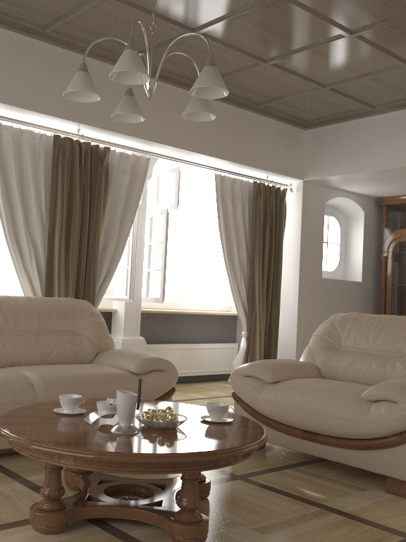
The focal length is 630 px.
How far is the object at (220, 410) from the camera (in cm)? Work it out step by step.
Edge pixels: (206, 407), (229, 407)
Physical size ≈ 10.2 cm
Size in pixels = 229 - 206 = 23 px
Distance = focal length * physical size / size in pixels = 630 * 10.2 / 23 = 279.4 cm
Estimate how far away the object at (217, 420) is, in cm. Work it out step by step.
Edge pixels: (200, 418), (233, 420)
Physical size ≈ 14.9 cm
Size in pixels = sqrt((233 - 200)^2 + (420 - 418)^2) = 33 px
Distance = focal length * physical size / size in pixels = 630 * 14.9 / 33 = 284.5 cm
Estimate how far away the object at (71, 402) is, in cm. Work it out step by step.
Edge pixels: (59, 400), (83, 400)
Physical size ≈ 11.2 cm
Size in pixels = 83 - 59 = 24 px
Distance = focal length * physical size / size in pixels = 630 * 11.2 / 24 = 294.0 cm
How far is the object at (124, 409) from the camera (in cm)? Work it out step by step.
Edge pixels: (129, 391), (123, 434)
Physical size ≈ 17.7 cm
Size in pixels = sqrt((129 - 123)^2 + (434 - 391)^2) = 43 px
Distance = focal length * physical size / size in pixels = 630 * 17.7 / 43 = 259.3 cm
